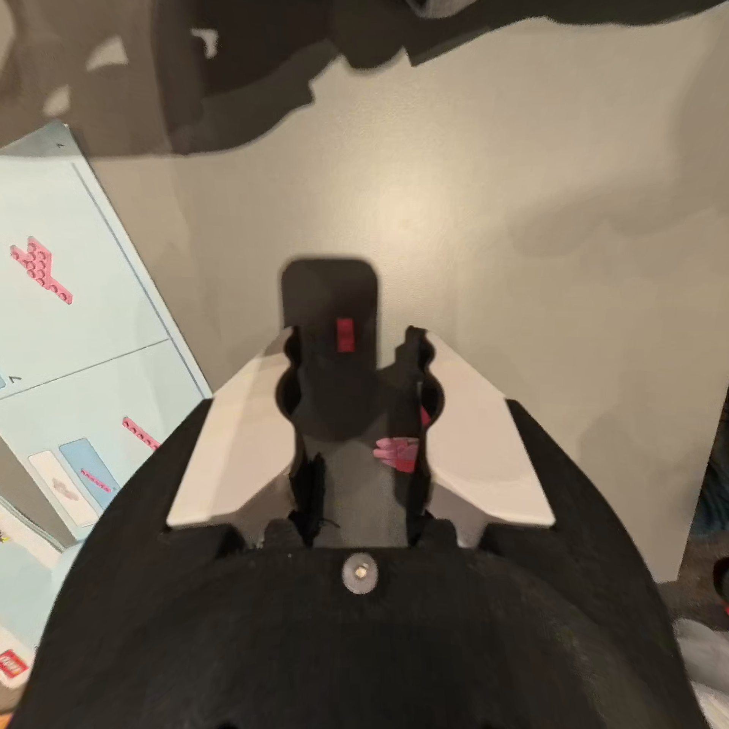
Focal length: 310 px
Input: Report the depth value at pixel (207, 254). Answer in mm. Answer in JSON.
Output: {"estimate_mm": 146}
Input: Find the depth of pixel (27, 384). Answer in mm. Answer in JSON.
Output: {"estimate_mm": 165}
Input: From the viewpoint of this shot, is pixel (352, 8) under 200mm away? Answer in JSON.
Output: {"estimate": true}
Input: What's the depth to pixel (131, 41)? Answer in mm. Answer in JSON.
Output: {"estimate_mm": 121}
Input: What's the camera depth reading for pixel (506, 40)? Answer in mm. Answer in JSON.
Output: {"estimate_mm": 121}
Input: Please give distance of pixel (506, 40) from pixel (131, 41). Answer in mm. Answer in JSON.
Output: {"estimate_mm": 148}
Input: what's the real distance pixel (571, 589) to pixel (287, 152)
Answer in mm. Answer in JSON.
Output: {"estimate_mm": 168}
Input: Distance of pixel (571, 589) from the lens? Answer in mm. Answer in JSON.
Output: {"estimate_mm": 52}
